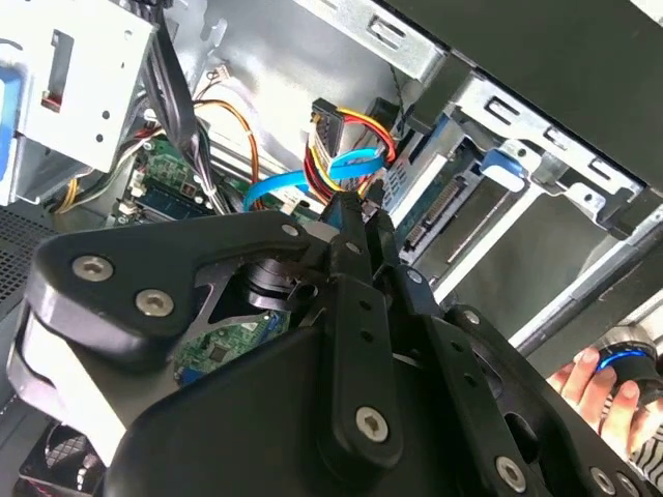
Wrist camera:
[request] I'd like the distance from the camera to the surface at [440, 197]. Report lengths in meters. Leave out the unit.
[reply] 0.177
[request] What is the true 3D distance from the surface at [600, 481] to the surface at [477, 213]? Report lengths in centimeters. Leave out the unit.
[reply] 11.6
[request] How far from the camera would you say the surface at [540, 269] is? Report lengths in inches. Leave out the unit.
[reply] 9.0
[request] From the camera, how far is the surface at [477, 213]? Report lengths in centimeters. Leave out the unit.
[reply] 17.6
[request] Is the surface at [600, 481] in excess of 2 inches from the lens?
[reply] Yes.
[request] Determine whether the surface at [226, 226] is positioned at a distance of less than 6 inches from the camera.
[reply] Yes.
